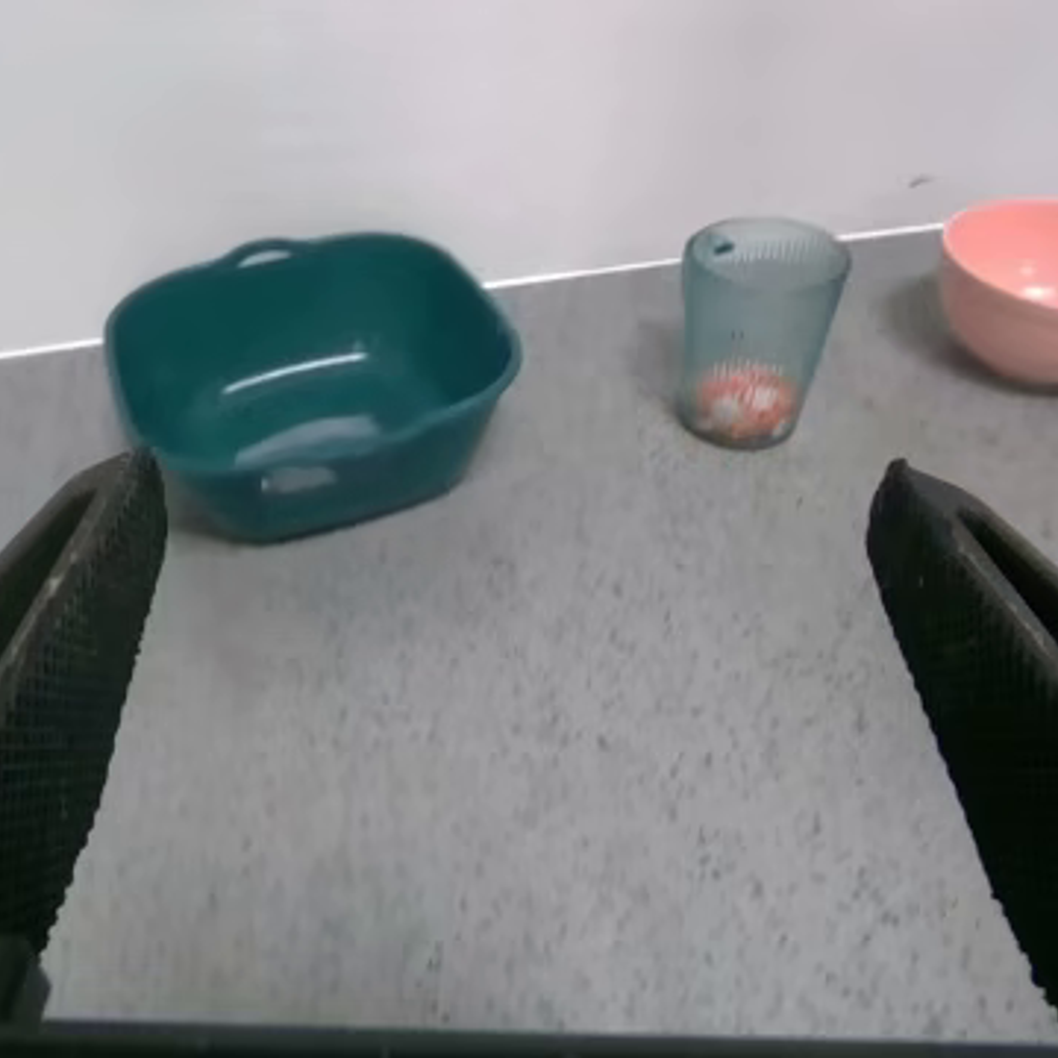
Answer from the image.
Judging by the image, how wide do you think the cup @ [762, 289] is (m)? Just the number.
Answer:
0.074
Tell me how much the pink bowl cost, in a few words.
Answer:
Can't tell from the photo.
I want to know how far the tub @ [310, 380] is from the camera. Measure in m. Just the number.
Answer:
0.614
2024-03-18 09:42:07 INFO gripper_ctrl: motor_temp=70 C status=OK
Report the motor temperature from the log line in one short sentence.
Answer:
The motor temperature is 70 C.
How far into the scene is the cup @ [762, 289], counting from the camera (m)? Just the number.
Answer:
0.477
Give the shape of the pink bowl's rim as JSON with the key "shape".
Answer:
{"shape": "round"}
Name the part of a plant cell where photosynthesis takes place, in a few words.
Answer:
The chloroplast.
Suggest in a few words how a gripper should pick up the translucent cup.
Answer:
Grip its sides gently, keeping it upright.
